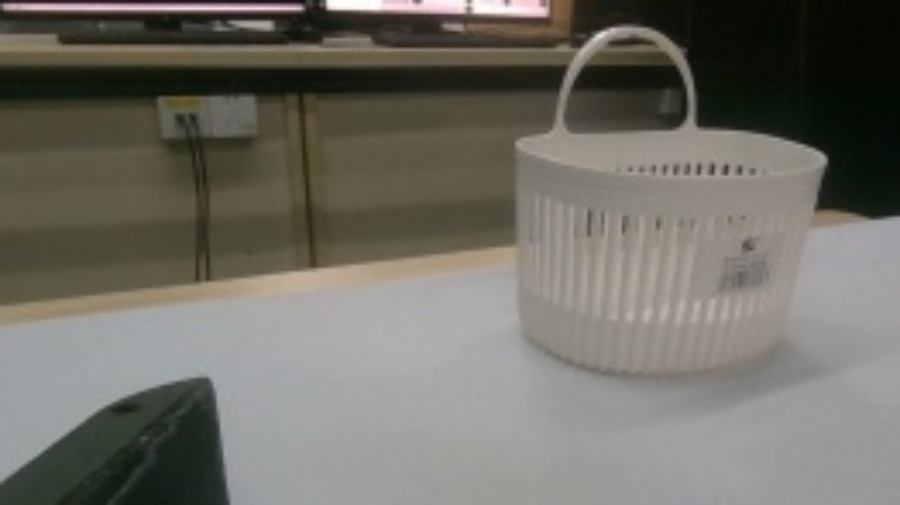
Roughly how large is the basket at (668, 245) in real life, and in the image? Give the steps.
Physical size ≈ 14.3 cm
Opposite edges: (516, 171), (802, 245)
Apparent size = √((802 - 516)² + (245 - 171)²) = 295 px
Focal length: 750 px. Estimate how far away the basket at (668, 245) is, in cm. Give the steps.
Distance from the camera = focal length · physical size / apparent size = 750 · 14.3 / 295 = 36.4 cm
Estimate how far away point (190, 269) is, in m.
1.455
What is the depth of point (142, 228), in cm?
138.5
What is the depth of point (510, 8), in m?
1.856
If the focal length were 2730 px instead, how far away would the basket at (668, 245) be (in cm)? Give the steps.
Distance from the camera = focal length · physical size / apparent size = 2730 · 14.3 / 295 = 132.3 cm
